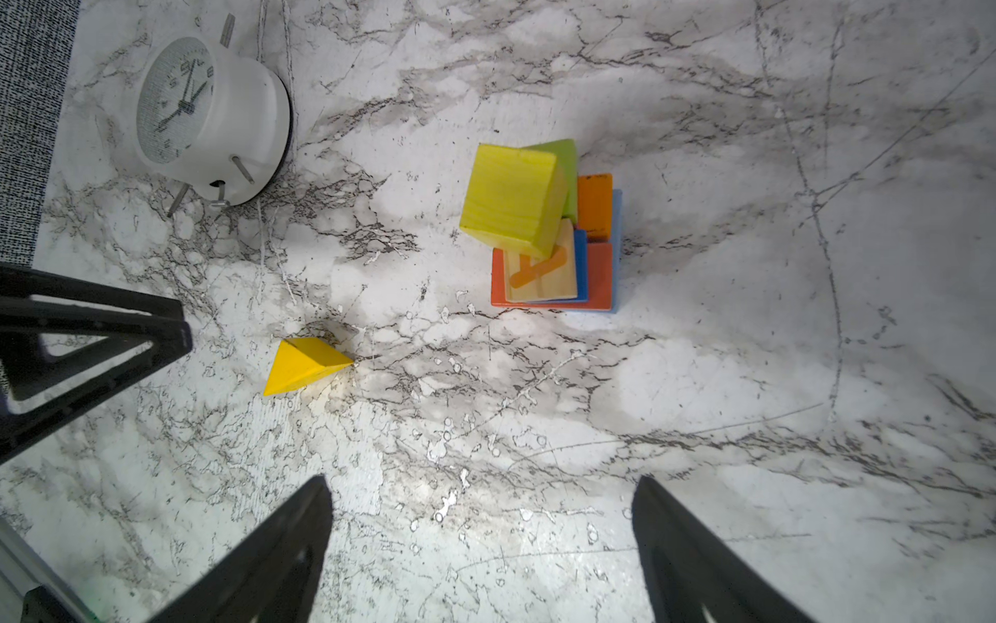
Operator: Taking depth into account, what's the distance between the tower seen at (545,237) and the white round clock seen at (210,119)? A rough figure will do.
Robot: 26 centimeters.
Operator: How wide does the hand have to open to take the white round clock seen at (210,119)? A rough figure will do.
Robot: 12 centimeters.
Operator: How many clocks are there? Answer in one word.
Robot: One
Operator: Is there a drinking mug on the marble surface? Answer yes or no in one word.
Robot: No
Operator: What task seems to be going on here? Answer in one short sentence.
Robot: Colourful blocks seem to be getting stacked into a pile.
